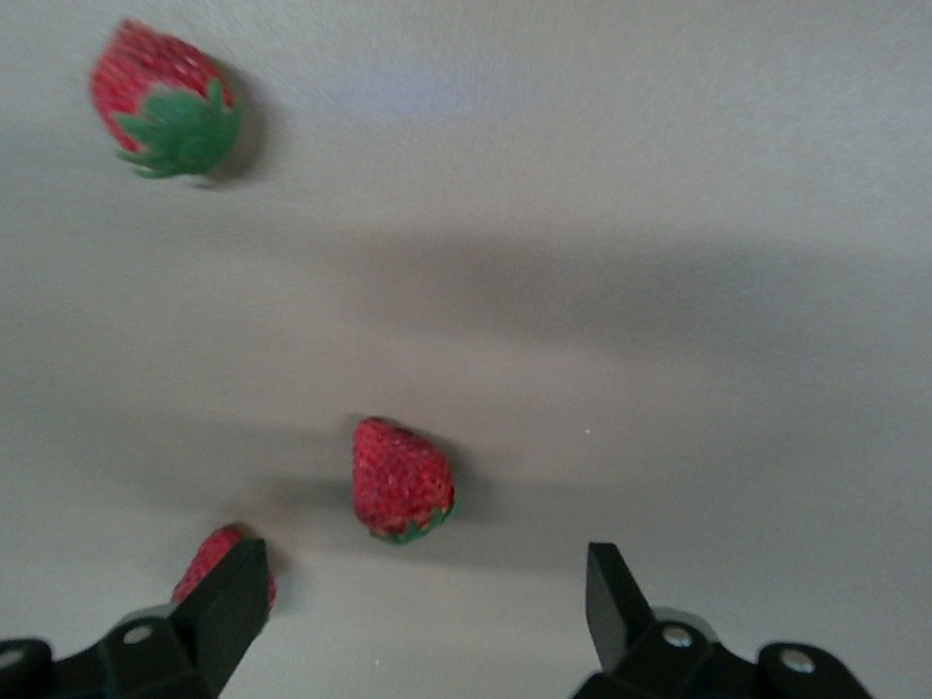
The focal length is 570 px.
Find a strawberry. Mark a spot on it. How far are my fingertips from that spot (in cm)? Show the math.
Where the fingertips would meet: at (432, 557), depth ≈ 16.4 cm
Strawberry: at (163, 101), depth ≈ 12.9 cm
Ahead = object depth − fingertip depth = 12.9 − 16.4 = -3.5 cm
Right of the fingertips ≈ -6.0 cm
Down from the fingertips ≈ -11.8 cm
Straight-line distance = √(ahead² + right² + down²) = √((-3.5)² + (-6.0)² + (-11.8)²) = 13.7 cm
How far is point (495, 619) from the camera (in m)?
0.207
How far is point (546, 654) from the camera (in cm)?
21.3
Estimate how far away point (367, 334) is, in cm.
17.1
